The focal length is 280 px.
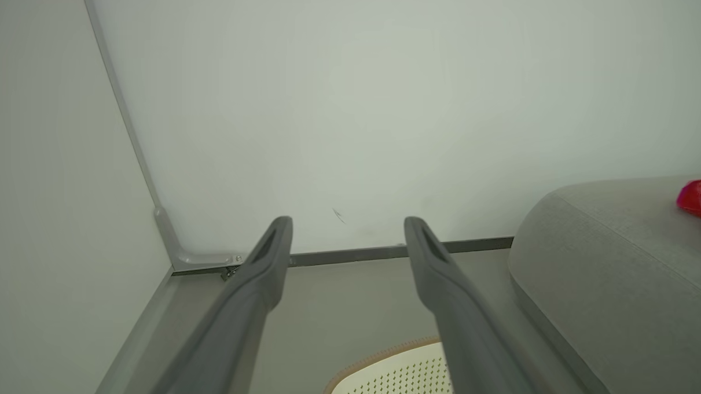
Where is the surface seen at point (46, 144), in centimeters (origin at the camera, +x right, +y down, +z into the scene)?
(-53.2, -9.1, 47.4)

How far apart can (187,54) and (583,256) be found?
92.1 centimetres

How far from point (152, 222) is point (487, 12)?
1.00 meters

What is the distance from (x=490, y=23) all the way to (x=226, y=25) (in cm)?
61.6

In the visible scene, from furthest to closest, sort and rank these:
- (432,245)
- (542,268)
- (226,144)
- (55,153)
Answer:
(226,144), (542,268), (55,153), (432,245)

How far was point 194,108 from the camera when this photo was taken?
0.70m

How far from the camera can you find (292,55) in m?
0.66

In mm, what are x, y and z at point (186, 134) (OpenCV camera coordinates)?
(-422, -161, 725)

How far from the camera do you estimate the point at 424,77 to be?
0.70m

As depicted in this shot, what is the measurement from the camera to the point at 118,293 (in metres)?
0.63

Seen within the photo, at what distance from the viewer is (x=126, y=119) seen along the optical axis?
0.68 m

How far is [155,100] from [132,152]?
0.14m

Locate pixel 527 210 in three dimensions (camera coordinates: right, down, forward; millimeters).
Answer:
(579, 46, 915)

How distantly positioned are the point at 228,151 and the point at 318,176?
24.7cm

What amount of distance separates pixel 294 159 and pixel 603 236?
2.244ft

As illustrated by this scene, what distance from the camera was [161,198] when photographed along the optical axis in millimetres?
799

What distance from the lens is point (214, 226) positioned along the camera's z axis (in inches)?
33.70

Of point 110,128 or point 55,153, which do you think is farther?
point 110,128

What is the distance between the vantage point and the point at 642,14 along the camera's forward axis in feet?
2.11

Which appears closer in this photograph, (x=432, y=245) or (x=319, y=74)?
(x=432, y=245)

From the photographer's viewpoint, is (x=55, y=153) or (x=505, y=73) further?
(x=505, y=73)

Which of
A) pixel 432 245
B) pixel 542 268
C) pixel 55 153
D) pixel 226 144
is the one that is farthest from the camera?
pixel 226 144

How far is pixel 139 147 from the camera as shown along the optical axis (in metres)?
0.72
